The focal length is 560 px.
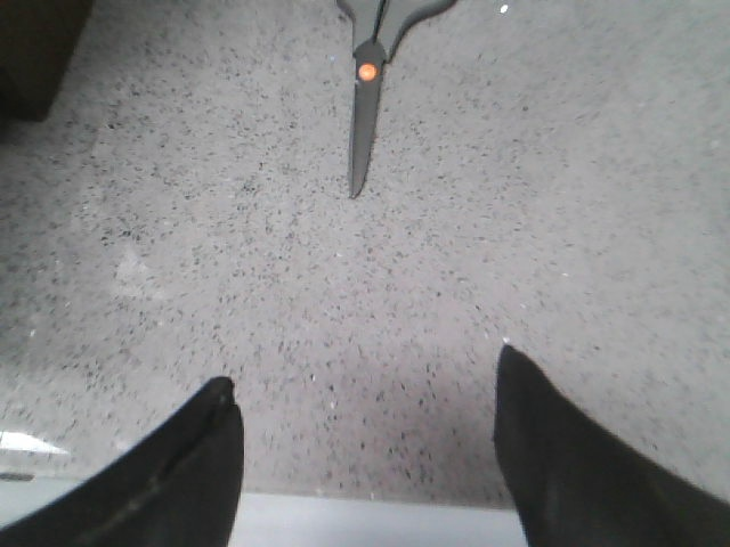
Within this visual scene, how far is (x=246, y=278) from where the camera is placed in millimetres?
278

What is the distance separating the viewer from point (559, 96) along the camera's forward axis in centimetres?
34.1

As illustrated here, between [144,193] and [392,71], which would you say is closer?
[144,193]

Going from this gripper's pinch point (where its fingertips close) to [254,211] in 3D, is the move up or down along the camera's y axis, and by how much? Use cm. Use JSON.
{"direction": "up", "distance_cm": 5.7}

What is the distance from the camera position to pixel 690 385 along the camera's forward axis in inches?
10.87

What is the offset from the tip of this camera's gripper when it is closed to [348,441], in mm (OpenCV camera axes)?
(-9, 50, 136)

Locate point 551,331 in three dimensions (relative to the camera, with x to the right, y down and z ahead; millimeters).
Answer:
(95, 35, 281)

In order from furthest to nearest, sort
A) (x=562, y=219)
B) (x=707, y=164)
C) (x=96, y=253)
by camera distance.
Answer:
(x=707, y=164)
(x=562, y=219)
(x=96, y=253)

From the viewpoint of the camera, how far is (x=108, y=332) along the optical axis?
0.262 metres

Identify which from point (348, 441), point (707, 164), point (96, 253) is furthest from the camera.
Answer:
point (707, 164)

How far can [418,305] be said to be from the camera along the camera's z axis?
0.280 meters

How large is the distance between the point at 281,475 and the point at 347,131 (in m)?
0.183

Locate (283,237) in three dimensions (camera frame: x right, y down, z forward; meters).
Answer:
(-0.040, -0.012, 0.288)

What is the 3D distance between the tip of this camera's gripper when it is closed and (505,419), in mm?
26

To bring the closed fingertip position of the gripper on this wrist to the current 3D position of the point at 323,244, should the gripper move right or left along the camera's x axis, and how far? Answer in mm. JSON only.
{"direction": "left", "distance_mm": 23}

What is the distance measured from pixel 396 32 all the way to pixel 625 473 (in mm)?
313

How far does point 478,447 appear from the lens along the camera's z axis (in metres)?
0.257

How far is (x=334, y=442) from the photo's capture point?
25.2cm

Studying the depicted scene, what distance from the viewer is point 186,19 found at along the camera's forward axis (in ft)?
1.114

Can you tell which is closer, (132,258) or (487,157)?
(132,258)

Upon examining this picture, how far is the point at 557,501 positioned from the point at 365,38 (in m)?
0.306

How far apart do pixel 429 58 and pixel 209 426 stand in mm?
300

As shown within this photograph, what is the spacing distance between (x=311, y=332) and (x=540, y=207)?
0.143 metres

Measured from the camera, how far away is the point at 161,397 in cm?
25.3

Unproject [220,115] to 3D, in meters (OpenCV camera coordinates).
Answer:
(-0.078, -0.081, 0.314)

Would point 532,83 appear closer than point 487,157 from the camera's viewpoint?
No
